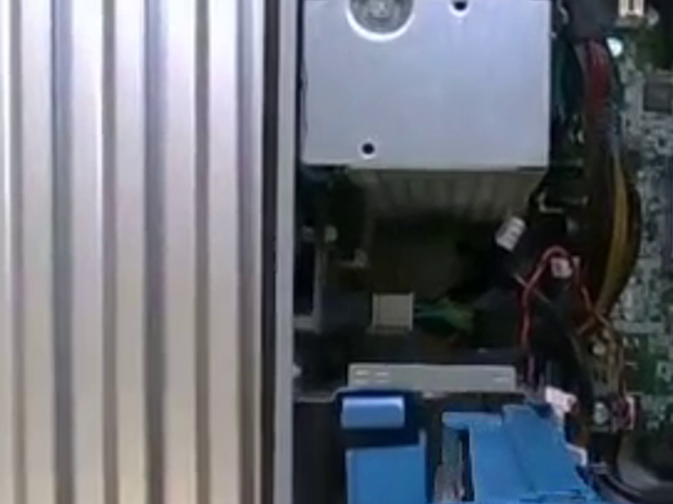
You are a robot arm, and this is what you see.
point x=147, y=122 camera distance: 43 cm
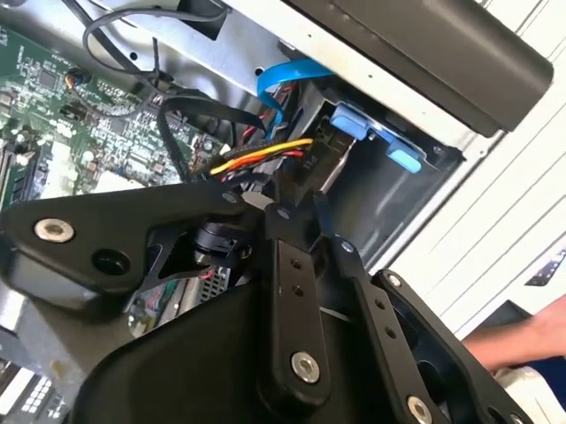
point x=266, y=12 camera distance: 12 cm
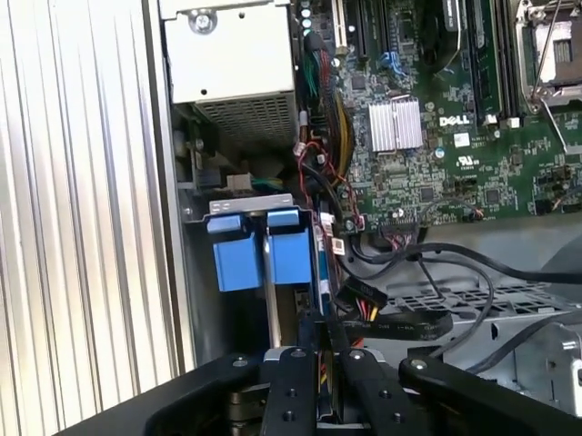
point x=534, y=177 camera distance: 32 cm
